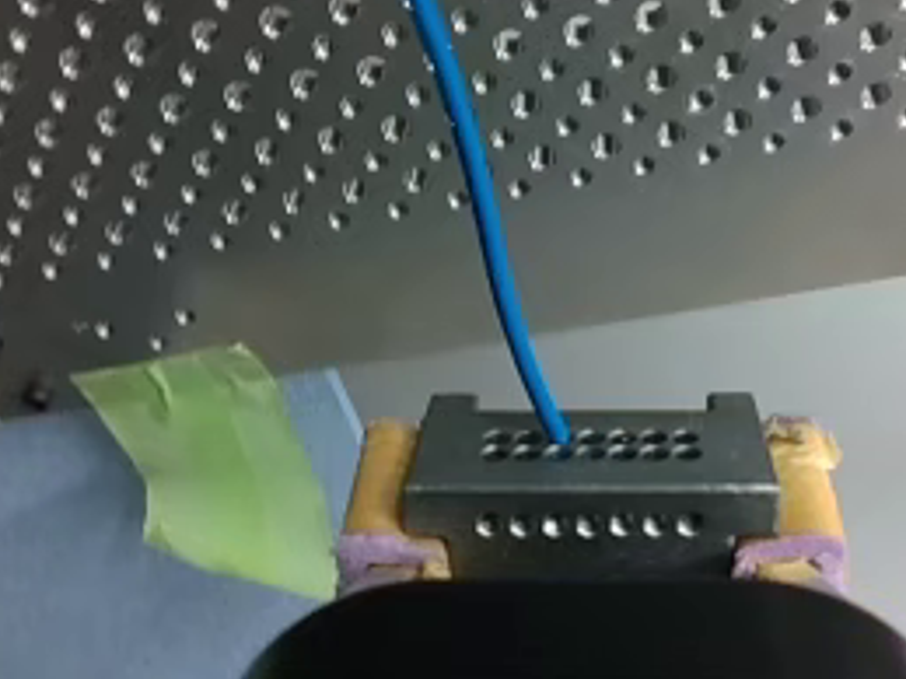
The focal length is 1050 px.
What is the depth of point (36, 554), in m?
0.466
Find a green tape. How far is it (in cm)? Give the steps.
Position in the image: (194, 414)
Opposite edges: (166, 361), (264, 582)
Size in pixels = √((264 − 166)² + (582 − 361)²) = 242 px
Physical size ≈ 9.3 cm
Distance = focal length × physical size ÷ size in pixels = 1050 × 9.3 ÷ 242 = 40.4 cm
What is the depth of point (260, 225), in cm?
33.7
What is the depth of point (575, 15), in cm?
28.7
